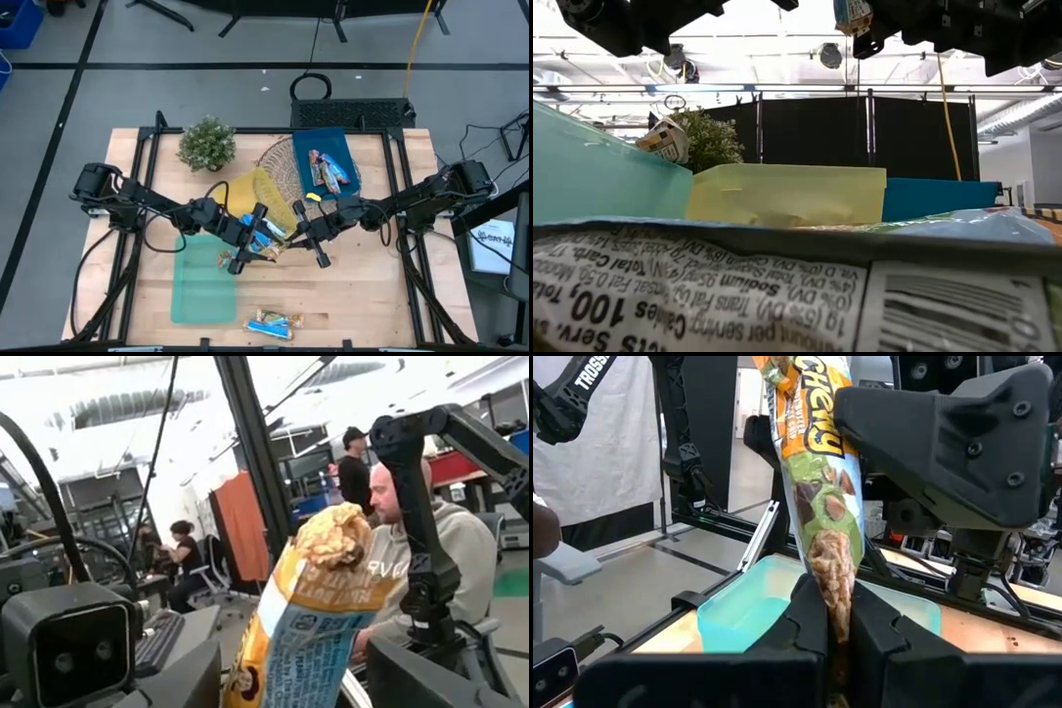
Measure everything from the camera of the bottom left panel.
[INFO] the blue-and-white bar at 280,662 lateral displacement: left: 0.004 m
